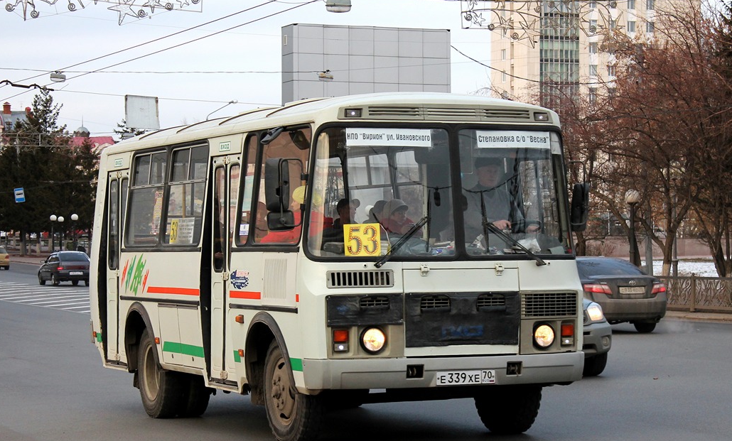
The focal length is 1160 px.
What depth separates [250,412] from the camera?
41.2ft

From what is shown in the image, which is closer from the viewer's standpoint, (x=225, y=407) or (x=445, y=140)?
(x=445, y=140)

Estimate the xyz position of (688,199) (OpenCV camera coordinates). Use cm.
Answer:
(961, -62, 3451)

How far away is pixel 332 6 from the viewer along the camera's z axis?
24576 mm

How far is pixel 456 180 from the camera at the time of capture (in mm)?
9335

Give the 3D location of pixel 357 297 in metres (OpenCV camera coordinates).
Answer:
(-0.06, 0.59, 8.92)

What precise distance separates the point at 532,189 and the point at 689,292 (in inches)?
859

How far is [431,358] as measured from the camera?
29.6 ft

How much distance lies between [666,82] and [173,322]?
79.8ft

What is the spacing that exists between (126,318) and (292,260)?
13.6ft

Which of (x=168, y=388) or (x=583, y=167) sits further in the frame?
(x=583, y=167)

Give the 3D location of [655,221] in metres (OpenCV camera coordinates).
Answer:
(11.83, 0.06, 47.25)

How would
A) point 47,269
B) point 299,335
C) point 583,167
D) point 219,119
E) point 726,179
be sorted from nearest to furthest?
point 299,335
point 219,119
point 726,179
point 583,167
point 47,269

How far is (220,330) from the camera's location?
10556 mm

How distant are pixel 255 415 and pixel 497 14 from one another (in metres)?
19.2

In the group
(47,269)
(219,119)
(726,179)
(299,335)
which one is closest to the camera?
(299,335)

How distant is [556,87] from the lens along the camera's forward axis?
4342 cm

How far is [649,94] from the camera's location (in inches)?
1328

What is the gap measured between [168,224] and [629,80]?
27145mm

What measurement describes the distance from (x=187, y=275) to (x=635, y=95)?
2534cm

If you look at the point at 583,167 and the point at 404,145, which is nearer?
the point at 404,145

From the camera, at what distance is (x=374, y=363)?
8.86 m

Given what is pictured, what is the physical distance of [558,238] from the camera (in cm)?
968
